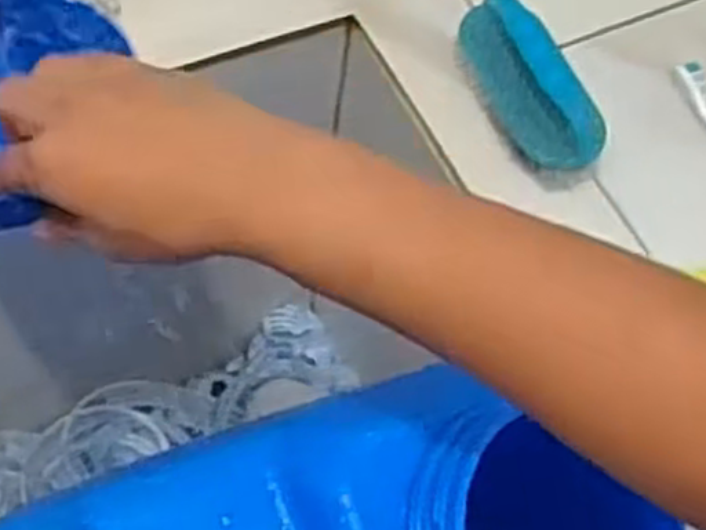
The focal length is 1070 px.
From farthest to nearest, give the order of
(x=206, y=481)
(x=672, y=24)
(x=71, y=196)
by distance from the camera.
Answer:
(x=672, y=24), (x=206, y=481), (x=71, y=196)

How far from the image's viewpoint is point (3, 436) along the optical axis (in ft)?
2.909

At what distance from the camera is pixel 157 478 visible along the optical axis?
0.464 metres

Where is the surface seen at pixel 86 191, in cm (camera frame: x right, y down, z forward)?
(-9.3, -2.6, 36.7)

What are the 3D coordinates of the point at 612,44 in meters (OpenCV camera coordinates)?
(0.160, -0.136, 0.659)

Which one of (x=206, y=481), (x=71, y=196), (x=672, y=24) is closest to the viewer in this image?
(x=71, y=196)

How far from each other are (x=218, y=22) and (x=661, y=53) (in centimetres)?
27.2

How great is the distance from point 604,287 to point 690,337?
0.091 ft

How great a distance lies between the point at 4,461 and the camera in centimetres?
87.9

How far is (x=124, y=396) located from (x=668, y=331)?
0.652 metres

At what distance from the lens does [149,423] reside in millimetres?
885

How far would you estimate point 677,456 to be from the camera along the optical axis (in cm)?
30.4

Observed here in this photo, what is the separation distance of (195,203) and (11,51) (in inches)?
6.85

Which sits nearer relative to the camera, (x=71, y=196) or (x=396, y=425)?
(x=71, y=196)

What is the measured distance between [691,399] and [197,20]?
452 millimetres

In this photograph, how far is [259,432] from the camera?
19.00 inches

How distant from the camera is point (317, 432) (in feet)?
1.578

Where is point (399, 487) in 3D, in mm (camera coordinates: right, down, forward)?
(20, 97, 464)

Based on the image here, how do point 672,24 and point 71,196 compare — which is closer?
point 71,196

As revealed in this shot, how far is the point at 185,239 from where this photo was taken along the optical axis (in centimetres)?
36.7

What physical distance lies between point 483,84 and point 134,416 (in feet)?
1.429

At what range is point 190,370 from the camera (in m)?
0.913
